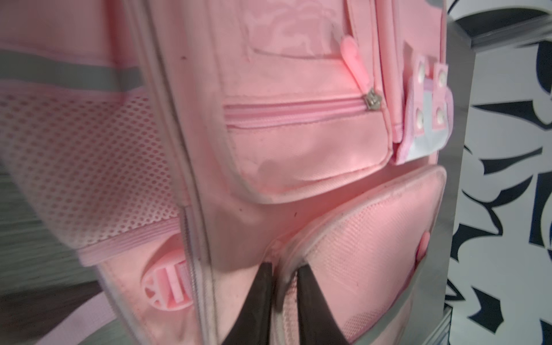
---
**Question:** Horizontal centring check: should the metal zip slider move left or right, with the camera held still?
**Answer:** left

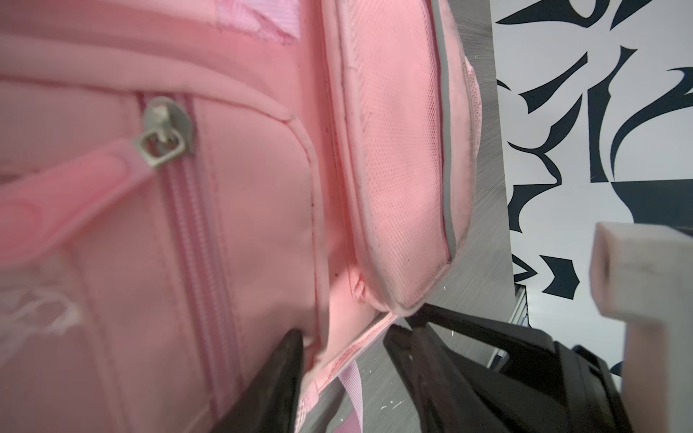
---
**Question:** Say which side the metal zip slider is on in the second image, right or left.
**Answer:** left

